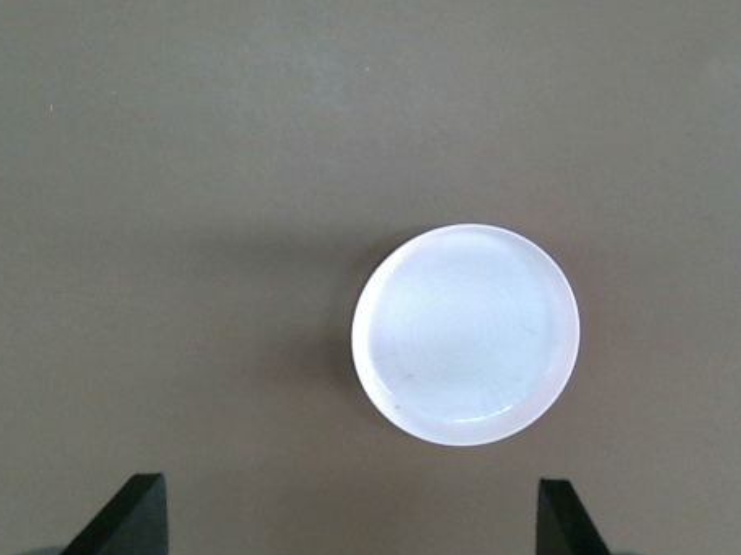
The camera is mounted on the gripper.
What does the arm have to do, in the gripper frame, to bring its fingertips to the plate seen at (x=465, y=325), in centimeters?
The gripper should go 7.0 centimeters right, 3.3 centimeters down and 35.8 centimeters forward.
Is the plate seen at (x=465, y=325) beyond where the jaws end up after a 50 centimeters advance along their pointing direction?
No.
